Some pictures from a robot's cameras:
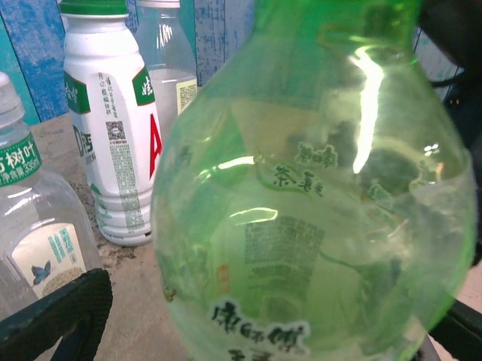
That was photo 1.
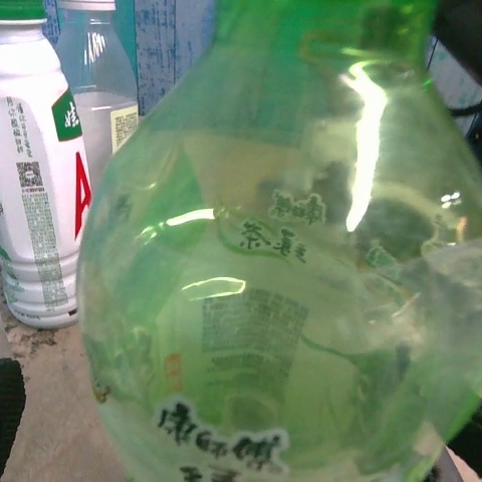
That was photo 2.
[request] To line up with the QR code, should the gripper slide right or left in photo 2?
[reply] Left
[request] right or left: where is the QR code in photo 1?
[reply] Left
